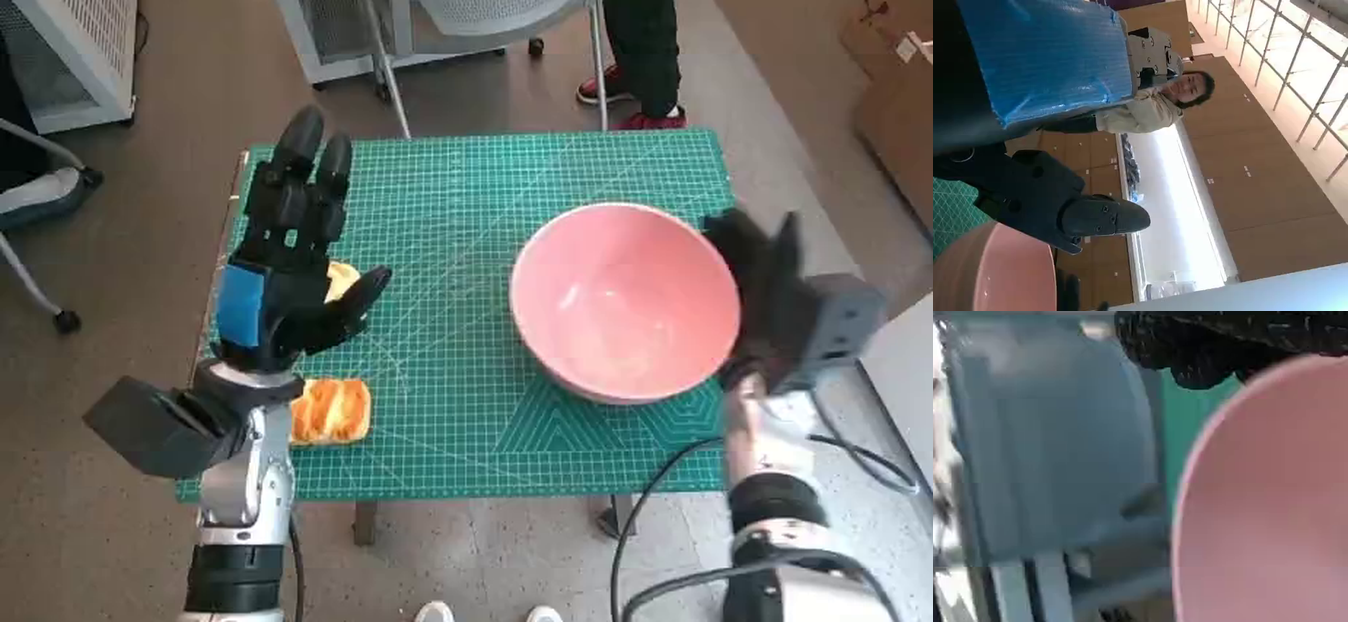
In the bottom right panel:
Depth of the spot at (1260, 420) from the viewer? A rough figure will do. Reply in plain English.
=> The camera sees the spot at (1260, 420) at a depth of 13 centimetres.
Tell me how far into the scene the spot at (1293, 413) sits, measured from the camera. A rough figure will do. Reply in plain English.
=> Measured from the camera, the spot at (1293, 413) is 13 centimetres away.
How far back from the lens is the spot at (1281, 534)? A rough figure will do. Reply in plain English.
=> The camera is separated from the spot at (1281, 534) by 16 centimetres.
